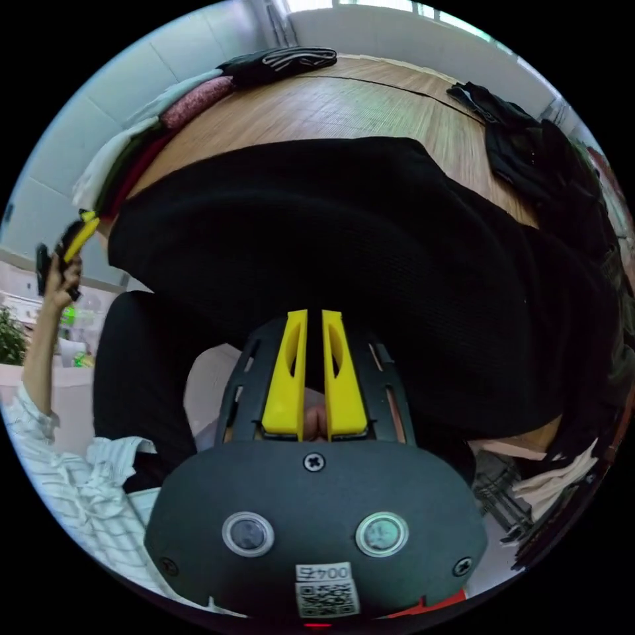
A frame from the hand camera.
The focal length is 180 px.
Depth of the point at (467, 389) from the viewer?
[A] 4.9 inches
[B] 9.7 inches
[B]
how far is the point at (460, 272) from the point at (452, 276) in real life
0.8 inches
What's the range from the camera to the point at (457, 415)?
[A] 6.3 inches
[B] 9.8 inches
[C] 15.1 inches
[B]
Tell me the distance between the point at (467, 406) and the point at (467, 389).
[A] 0.8 inches
[B] 2.2 inches
[C] 1.3 inches
[D] 3.6 inches
[C]
How much distance separates the camera from the point at (452, 276)?
[A] 10.3 inches
[B] 16.3 inches
[A]
How far does the camera sit from the point at (460, 272)?
[A] 10.2 inches
[B] 4.7 inches
[A]
